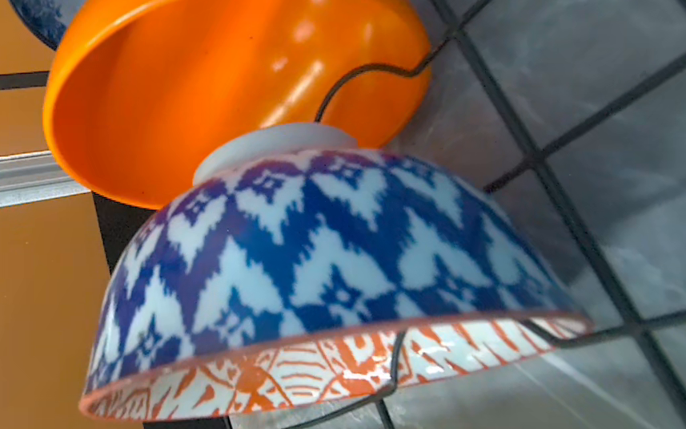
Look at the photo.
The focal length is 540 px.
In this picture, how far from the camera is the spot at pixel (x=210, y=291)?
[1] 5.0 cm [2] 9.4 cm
2
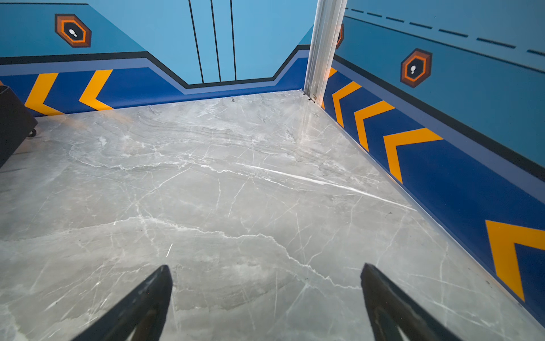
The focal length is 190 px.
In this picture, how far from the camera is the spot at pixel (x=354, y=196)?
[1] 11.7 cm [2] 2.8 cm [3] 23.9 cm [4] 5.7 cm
3
